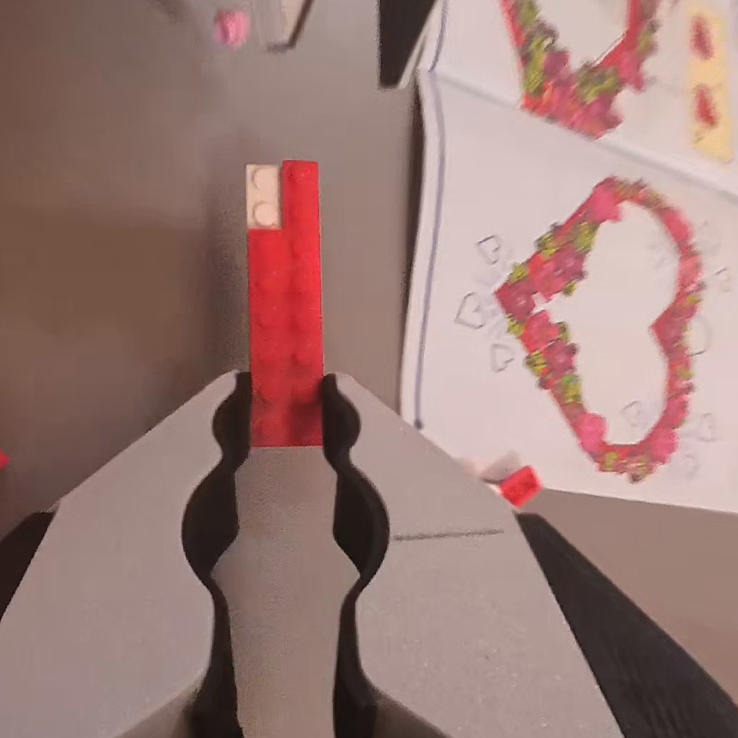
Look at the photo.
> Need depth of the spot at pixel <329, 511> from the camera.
7 inches.
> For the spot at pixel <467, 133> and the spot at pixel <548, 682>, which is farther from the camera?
The spot at pixel <467, 133>, by depth.
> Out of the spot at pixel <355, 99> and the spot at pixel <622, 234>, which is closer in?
The spot at pixel <355, 99> is closest.
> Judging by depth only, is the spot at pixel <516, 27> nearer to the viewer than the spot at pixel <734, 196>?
yes
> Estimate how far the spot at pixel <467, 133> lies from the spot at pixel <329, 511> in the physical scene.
Looks like 5 inches.
